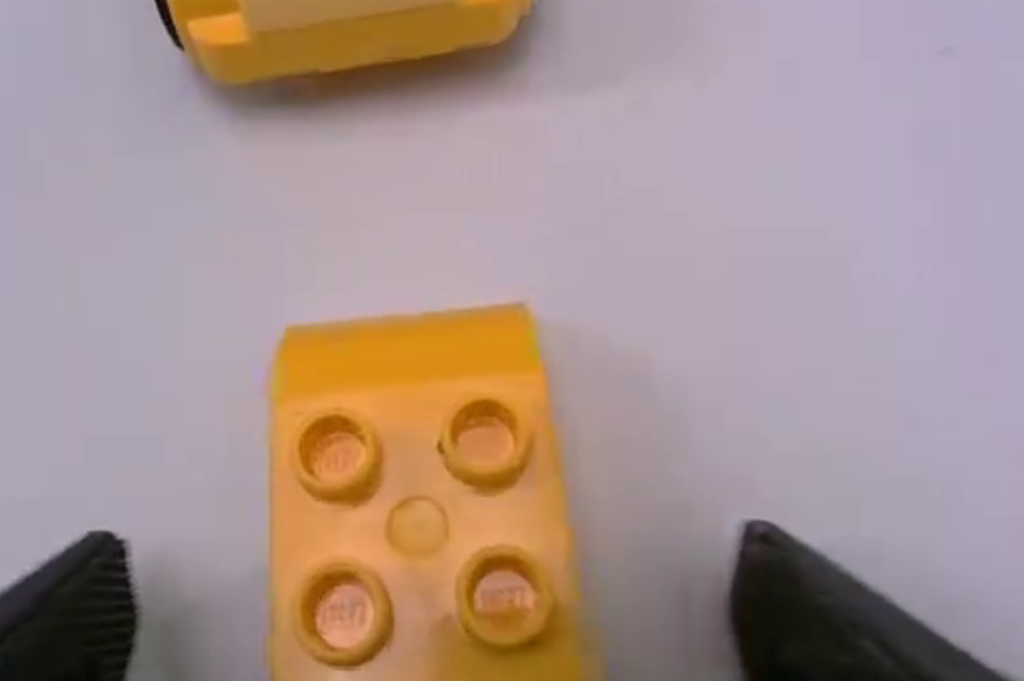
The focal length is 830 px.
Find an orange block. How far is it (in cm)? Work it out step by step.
Location: (417, 527)
Edge pixels: (272, 552), (572, 536)
Size in pixels = sqrt((572 - 272)^2 + (552 - 536)^2) = 300 px
Actual size ≈ 3.1 cm
Depth = focal length * actual size / size in pixels = 830 * 3.1 / 300 = 8.6 cm
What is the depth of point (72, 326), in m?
0.13
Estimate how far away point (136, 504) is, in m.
0.11
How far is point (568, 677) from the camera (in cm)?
7.9
